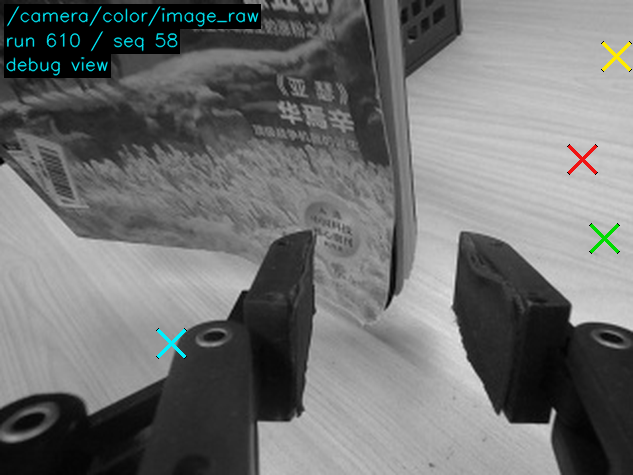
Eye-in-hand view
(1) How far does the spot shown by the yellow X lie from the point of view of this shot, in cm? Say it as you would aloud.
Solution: thirty centimetres
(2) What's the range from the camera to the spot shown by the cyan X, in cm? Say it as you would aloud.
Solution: twenty-three centimetres
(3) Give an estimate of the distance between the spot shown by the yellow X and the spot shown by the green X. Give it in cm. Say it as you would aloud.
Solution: nineteen centimetres
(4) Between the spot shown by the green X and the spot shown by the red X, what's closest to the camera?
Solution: the spot shown by the green X
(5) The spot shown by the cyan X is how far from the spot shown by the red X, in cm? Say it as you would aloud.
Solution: twenty-five centimetres
